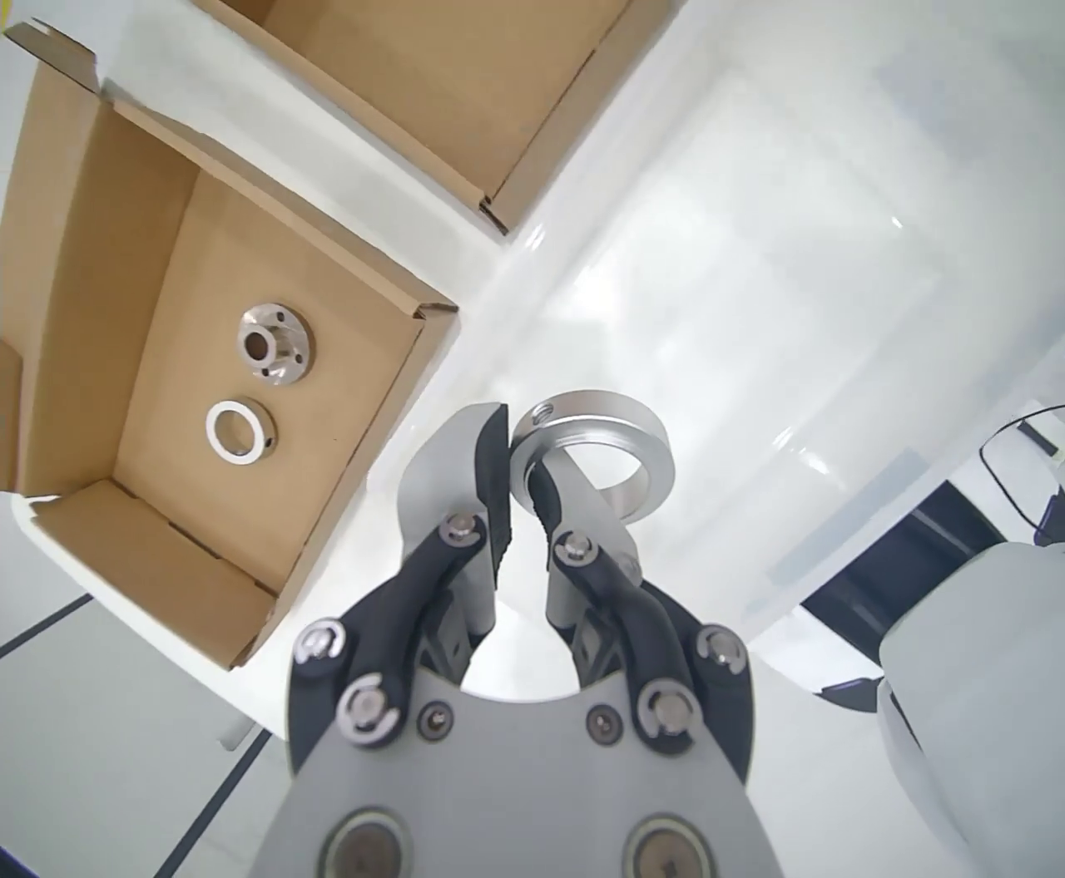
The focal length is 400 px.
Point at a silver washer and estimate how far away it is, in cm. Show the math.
Position in the image: (275, 342)
Opposite edges: (247, 310), (303, 376)
Size in pixels = √((303 − 247)² + (376 − 310)²) = 87 px
True size ≈ 5.9 cm
Distance = focal length × true size / size in pixels = 400 × 5.9 / 87 = 27.1 cm
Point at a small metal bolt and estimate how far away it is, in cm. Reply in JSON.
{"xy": [604, 727], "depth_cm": 5.9}
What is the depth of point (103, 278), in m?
0.249
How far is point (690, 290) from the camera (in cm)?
23.5
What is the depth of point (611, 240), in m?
0.233
